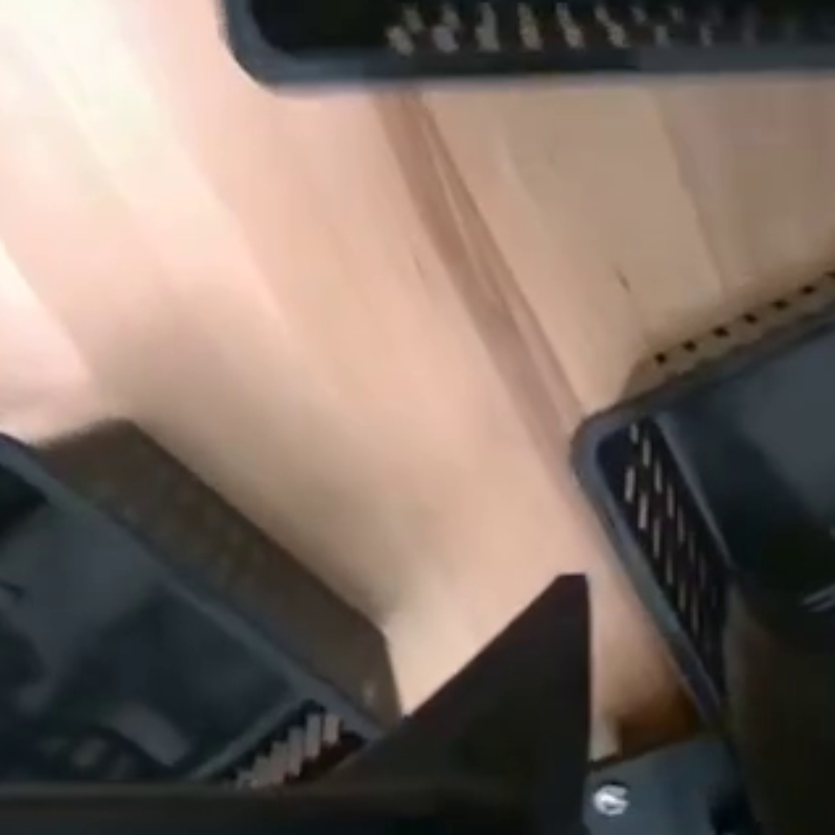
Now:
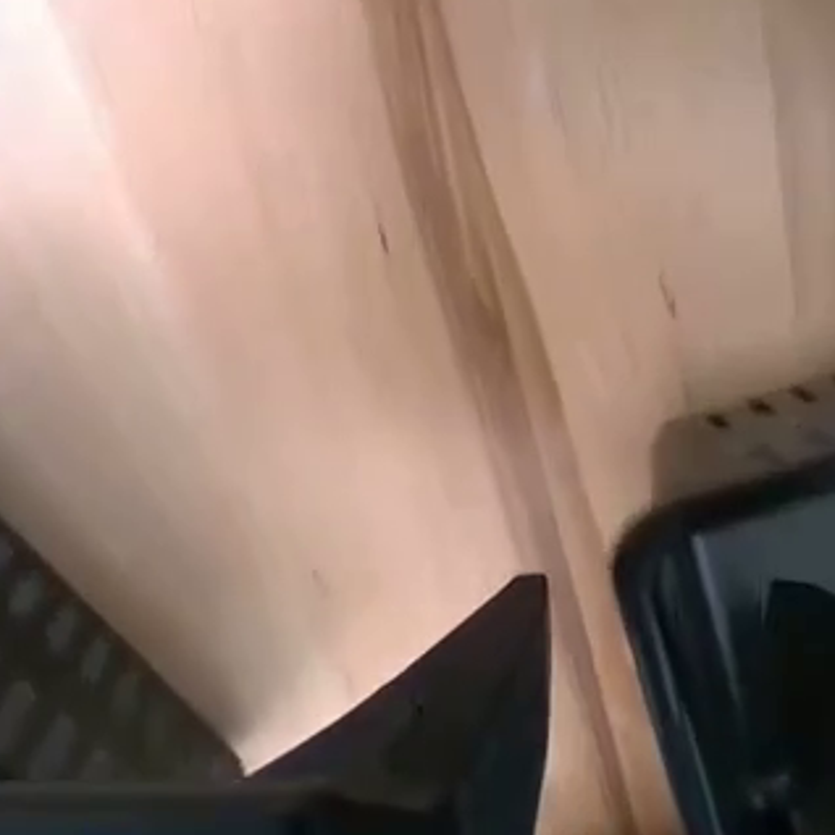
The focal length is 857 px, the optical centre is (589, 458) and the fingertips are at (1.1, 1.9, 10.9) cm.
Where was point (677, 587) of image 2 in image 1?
[630, 473]
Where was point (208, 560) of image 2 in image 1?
[341, 499]
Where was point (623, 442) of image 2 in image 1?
[607, 383]
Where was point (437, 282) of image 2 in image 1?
[459, 291]
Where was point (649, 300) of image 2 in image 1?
[610, 283]
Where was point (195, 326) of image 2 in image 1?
[314, 350]
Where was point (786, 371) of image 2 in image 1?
[716, 317]
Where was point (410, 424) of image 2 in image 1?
[461, 394]
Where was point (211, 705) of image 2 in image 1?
[359, 599]
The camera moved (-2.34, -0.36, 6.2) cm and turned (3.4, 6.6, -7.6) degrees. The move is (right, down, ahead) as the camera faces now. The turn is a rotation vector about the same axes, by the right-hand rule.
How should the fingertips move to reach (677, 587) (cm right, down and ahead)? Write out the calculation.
Same point in image 1: (630, 473)
Lens distortion: small
With the camera's turn undone = (630, 473) rotated by (-3.4, -6.6, 7.6) degrees = (526, 523)
Parallax in x = 526 - 677 = -151 px
Pixels from centre = 526 - 589 = -63 px
Depth = (focal length × move right - pixels from centre × move ahead) / parallax = (857 × (-2.34) - (-63) × 6.2) / (-151) = (-2005.38 - (-390.6)) / (-151) = -1614.78 / (-151) = 10.7 cm
Right of the camera = (x - centre x) × depth / focal length = (677 - 589) × 10.7 / 857 = 1.1 cm
Down from the camera = (y - centre y) × depth / focal length = (587 - 458) × 10.7 / 857 = 1.6 cm
Offset = (right, down, depth) - fingertips = (1.1, 1.6, 10.7) - (1.1, 1.9, 10.9) = (0.0, -0.3, -0.2) cm
If I closed now, would that point be between the fingertips? yes
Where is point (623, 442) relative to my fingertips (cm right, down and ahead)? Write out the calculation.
Same point in image 1: (607, 383)
Lens distortion: small
With the camera's turn undone = (607, 383) rotated by (-3.4, -6.6, 7.6) degrees = (515, 430)
Parallax in x = 515 - 623 = -108 px
Pixels from centre = 515 - 589 = -74 px
Depth = (focal length × move right - pixels from centre × move ahead) / parallax = (857 × (-2.34) - (-74) × 6.2) / (-108) = (-2005.38 - (-458.8)) / (-108) = -1546.58 / (-108) = 14.3 cm
Right of the camera = (x - centre x) × depth / focal length = (623 - 589) × 14.3 / 857 = 0.6 cm
Down from the camera = (y - centre y) × depth / focal length = (442 - 458) × 14.3 / 857 = -0.3 cm
Offset = (right, down, depth) - fingertips = (0.6, -0.3, 14.3) - (1.1, 1.9, 10.9) = (-0.5, -2.2, 3.4) cm
If I closed now, would that point be between the fingertips? no
